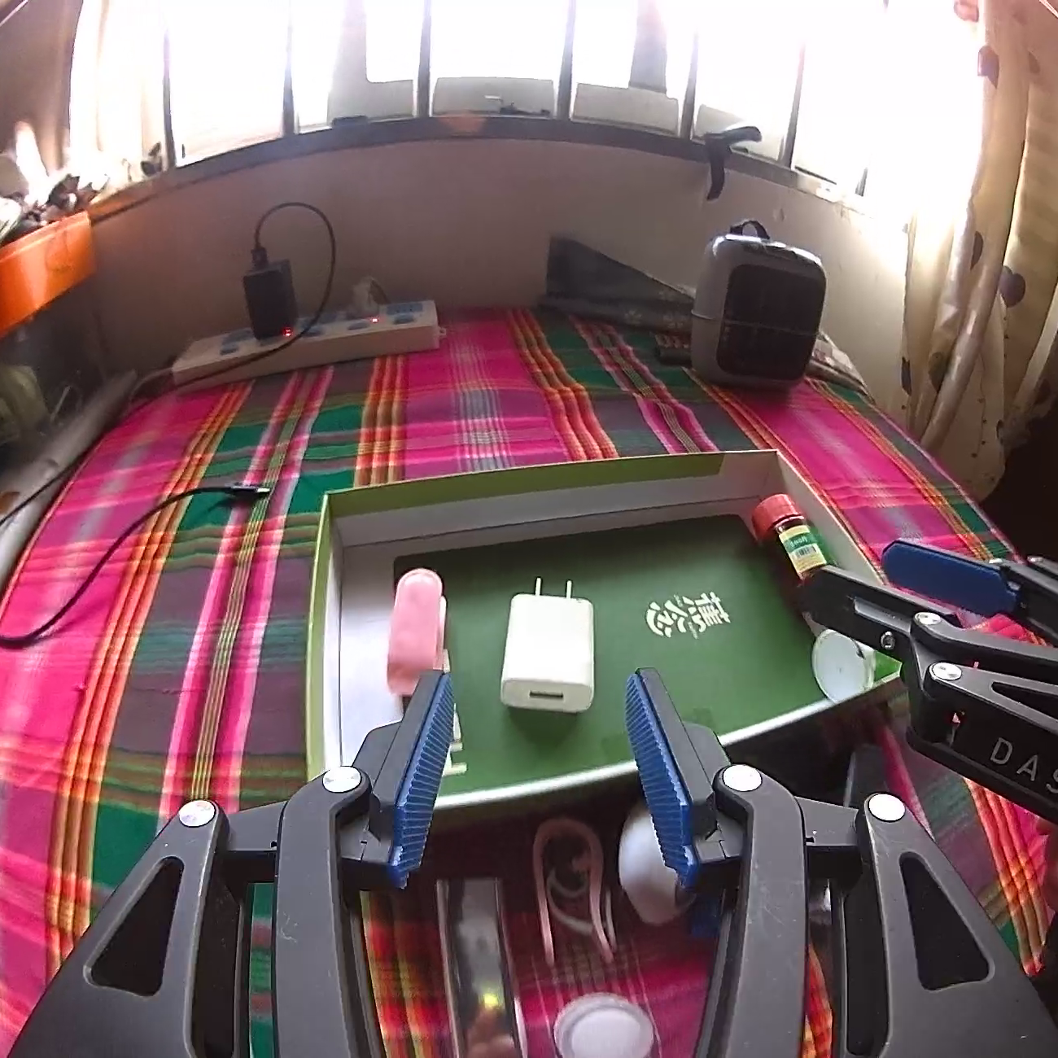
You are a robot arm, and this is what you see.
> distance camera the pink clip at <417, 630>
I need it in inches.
6.9 in
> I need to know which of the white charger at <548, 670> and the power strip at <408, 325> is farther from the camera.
the power strip
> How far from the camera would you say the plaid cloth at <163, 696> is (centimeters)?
17.0 cm
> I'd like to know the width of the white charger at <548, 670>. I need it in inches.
1.3 in
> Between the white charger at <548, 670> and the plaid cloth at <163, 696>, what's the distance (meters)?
0.169 m
